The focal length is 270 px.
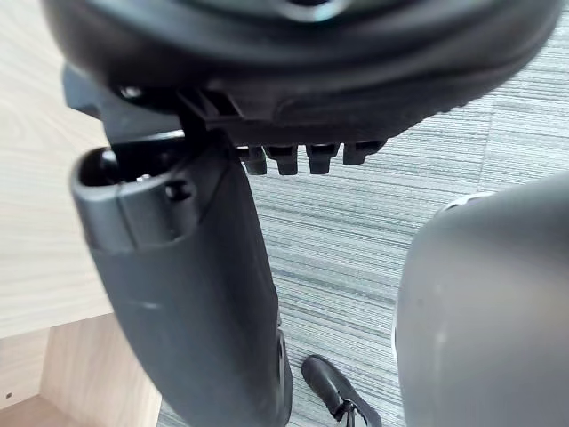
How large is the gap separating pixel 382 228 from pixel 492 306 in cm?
52.2

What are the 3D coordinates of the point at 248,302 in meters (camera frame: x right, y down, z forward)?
(-0.010, 0.020, 0.064)

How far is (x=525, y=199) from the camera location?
0.08m

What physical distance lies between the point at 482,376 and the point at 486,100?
0.63 m

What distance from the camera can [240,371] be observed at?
0.214 ft

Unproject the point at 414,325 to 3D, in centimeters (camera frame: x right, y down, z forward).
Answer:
(3.8, 3.3, 8.2)

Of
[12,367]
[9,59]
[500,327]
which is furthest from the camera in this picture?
[12,367]

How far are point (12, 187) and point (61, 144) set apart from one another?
8.0 centimetres

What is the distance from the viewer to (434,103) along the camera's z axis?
0.187 feet

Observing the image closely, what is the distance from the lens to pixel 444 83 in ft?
0.17

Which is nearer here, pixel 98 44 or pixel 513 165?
pixel 98 44

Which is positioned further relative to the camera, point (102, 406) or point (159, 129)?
point (102, 406)

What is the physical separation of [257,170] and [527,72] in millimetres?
644

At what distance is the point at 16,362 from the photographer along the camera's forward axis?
0.64 m

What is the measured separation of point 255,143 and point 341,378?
619 millimetres

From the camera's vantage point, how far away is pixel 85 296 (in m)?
0.43

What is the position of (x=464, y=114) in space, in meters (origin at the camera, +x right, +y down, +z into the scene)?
(0.346, -0.204, 0.533)

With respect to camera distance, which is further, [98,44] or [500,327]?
[500,327]

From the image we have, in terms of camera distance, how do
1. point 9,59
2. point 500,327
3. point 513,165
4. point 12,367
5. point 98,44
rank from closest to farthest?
point 98,44 → point 500,327 → point 9,59 → point 513,165 → point 12,367

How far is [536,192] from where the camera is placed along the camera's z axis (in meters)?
0.09

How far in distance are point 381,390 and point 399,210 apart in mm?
367

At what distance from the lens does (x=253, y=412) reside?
0.235ft

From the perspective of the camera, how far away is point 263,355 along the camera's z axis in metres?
0.07
